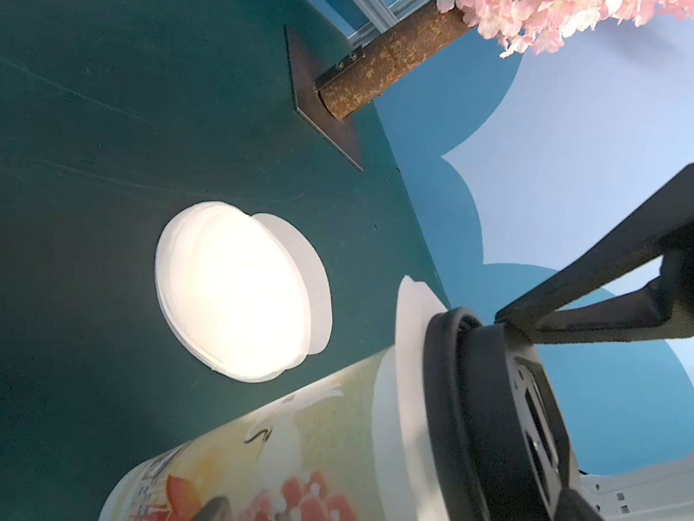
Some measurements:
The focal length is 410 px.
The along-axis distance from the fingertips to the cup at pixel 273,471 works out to 2.1 centimeters.
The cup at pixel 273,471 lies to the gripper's left.
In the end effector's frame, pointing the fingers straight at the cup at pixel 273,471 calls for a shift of 3.7 centimeters left and 2.1 centimeters down.
